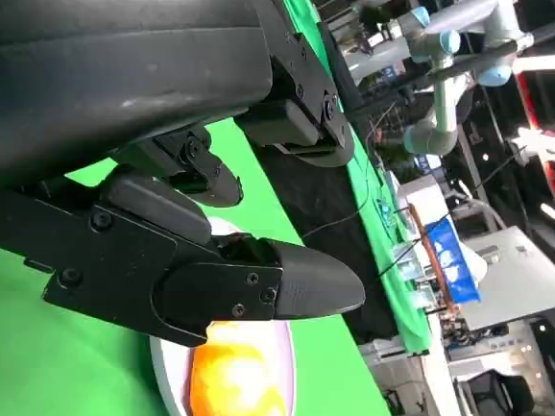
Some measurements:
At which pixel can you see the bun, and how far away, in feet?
(237, 384), 0.8 feet
